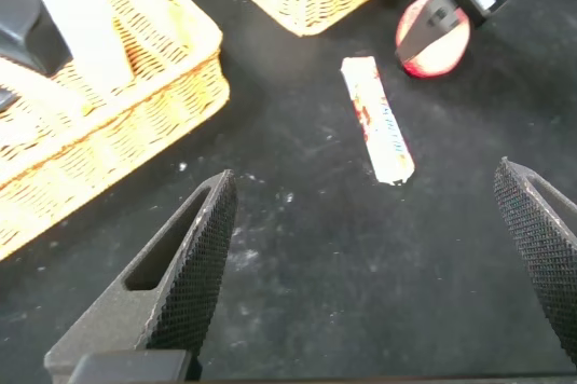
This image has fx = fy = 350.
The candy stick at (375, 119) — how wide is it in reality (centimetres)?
3.1 cm.
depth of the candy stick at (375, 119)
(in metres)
0.307 m.
